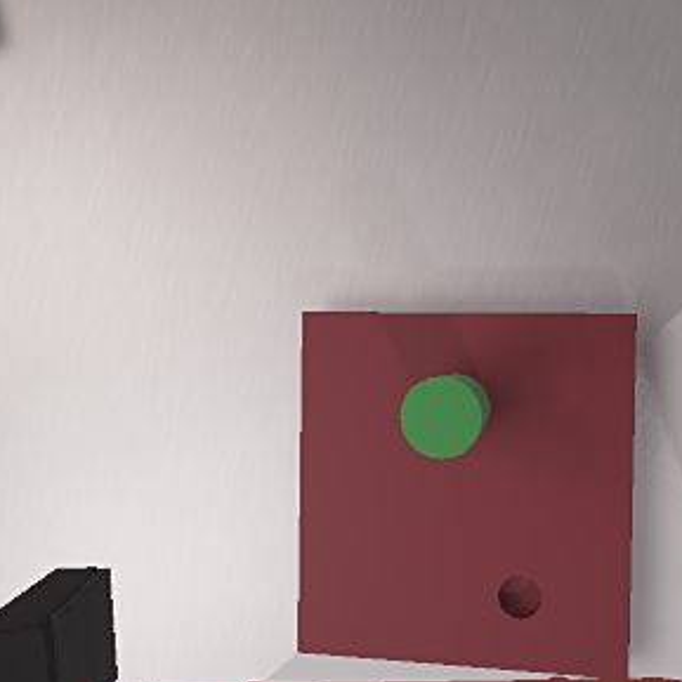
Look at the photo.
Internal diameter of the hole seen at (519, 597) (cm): 1.6
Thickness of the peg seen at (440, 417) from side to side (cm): 2.5
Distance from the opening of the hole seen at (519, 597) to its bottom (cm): 0.7
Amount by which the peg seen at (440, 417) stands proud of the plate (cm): 5.3
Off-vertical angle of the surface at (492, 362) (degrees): 90
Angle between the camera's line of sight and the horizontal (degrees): 76
